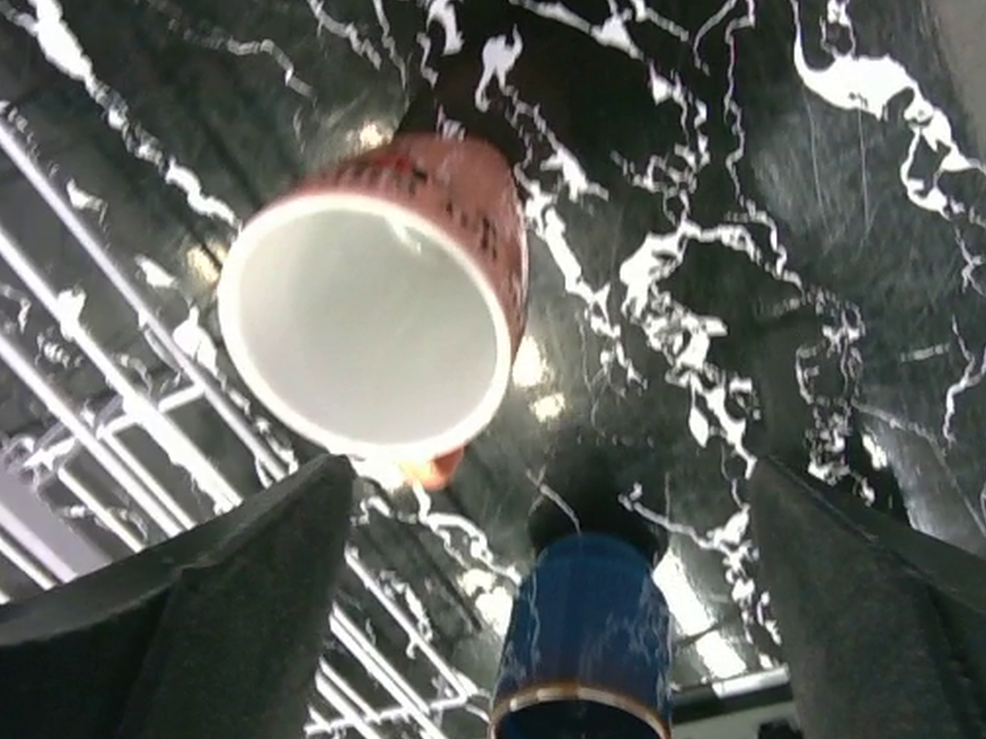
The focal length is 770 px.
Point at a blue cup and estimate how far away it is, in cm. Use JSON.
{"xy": [582, 691], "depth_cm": 24.9}
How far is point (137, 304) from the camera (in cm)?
28.2
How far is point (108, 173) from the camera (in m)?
0.26
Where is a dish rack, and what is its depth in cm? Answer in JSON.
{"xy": [116, 466], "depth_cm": 32.9}
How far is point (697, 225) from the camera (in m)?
0.24
